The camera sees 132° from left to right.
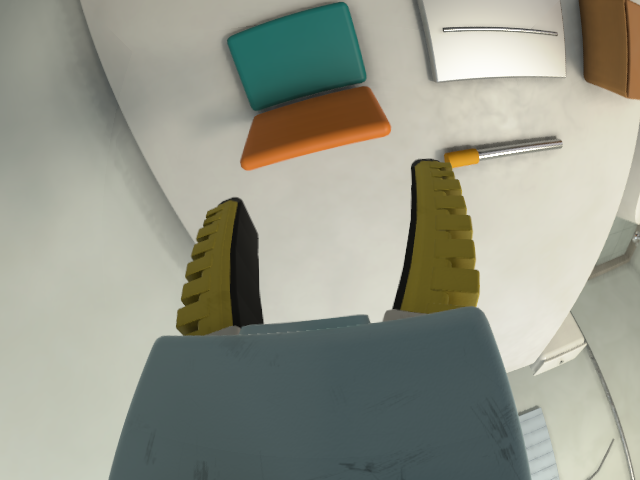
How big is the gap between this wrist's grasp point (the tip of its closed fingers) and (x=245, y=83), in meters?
0.225

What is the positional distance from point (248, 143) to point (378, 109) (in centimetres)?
12.6

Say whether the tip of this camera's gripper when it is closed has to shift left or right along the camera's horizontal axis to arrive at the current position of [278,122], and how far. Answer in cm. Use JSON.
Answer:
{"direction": "left", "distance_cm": 4.6}

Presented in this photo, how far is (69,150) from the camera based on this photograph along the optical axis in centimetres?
24.8

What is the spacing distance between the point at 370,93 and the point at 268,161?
12.8 cm

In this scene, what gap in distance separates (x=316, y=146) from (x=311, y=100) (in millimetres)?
87

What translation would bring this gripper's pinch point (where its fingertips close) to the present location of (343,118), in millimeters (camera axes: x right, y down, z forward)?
(17, -91, 93)

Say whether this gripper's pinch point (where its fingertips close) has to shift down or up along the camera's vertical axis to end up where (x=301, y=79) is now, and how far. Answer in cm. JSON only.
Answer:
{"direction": "up", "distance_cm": 15.9}

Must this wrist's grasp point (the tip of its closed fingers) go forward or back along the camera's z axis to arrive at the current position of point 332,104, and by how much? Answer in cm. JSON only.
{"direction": "forward", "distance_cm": 11.6}

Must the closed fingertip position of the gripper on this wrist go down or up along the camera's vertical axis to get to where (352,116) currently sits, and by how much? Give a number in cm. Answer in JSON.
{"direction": "up", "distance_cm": 9.2}

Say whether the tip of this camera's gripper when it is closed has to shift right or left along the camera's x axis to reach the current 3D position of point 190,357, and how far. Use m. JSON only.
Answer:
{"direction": "left", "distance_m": 0.033}

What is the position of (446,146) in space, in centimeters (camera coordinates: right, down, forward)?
(17.0, -12.5, 33.2)

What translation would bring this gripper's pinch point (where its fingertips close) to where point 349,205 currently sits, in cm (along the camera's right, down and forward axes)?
(3.8, -3.1, 25.6)

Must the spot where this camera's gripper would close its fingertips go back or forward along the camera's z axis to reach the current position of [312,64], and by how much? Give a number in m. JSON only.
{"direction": "forward", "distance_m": 0.121}

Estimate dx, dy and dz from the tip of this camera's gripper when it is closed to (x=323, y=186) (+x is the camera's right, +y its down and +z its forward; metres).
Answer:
(0.001, -0.055, 0.238)

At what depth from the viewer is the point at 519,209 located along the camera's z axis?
38.8 centimetres

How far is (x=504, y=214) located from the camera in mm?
396

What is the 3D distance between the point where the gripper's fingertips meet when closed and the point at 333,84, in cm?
20.5

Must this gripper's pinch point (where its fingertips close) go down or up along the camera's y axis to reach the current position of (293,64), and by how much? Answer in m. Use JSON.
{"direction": "up", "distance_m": 0.173}

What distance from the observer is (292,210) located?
1.320 ft
